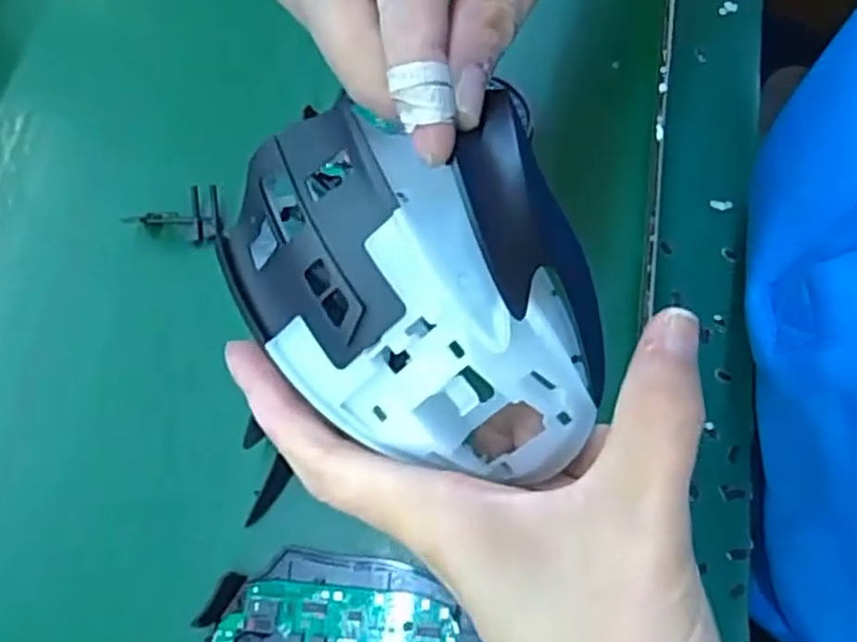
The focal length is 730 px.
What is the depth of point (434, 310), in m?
0.169
